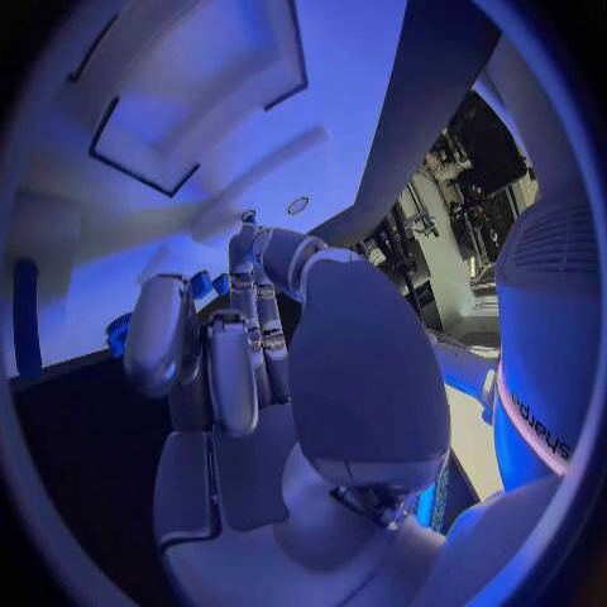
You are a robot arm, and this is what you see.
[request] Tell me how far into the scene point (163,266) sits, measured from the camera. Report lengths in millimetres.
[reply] It's 115 millimetres away.
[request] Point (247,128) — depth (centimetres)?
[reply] I'd say 6.4 centimetres.
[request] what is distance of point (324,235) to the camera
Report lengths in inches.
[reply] Approximately 12.6 inches.
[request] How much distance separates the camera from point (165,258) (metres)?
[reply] 0.109 metres from the camera.
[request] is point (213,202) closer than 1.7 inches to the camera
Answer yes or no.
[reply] No.
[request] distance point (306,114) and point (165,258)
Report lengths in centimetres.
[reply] Just about 13.0 centimetres.
